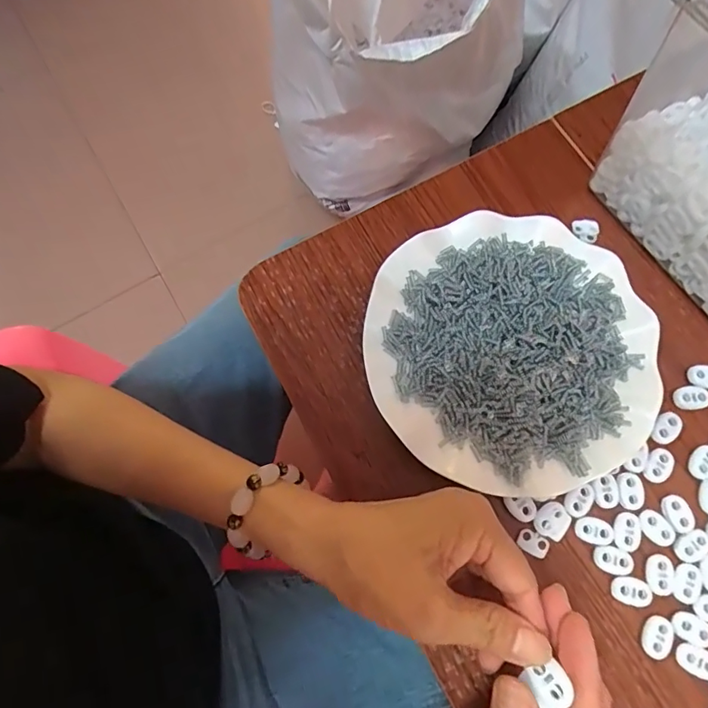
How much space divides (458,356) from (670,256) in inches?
6.58

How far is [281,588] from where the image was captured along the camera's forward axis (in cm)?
43.9

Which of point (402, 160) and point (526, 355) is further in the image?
point (402, 160)

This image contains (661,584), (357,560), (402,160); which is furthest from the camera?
(402,160)

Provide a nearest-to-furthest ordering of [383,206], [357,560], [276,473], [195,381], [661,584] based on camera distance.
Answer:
[357,560]
[276,473]
[661,584]
[383,206]
[195,381]

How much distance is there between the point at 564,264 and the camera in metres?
0.326

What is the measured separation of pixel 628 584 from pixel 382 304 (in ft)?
0.742

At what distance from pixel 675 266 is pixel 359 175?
18.50 inches

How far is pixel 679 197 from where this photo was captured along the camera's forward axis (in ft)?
0.993

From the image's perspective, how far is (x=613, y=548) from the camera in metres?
0.290

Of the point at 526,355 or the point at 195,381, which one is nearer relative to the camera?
the point at 526,355

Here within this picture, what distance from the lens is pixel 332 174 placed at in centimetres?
70.7

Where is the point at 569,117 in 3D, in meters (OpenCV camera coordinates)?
(0.176, -0.193, 0.390)

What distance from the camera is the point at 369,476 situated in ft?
1.010

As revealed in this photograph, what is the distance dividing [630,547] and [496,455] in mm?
98

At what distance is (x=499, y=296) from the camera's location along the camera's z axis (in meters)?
0.322

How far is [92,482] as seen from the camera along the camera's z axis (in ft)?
0.995

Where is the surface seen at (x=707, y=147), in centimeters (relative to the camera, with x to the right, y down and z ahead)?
(23.9, -14.0, 32.2)

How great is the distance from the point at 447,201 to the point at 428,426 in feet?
0.606

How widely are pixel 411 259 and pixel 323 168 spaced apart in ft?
1.515

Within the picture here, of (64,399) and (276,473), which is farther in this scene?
(64,399)

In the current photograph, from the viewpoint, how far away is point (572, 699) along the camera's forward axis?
205 millimetres

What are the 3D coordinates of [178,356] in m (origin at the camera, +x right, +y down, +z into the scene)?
(-0.168, 0.002, 0.456)
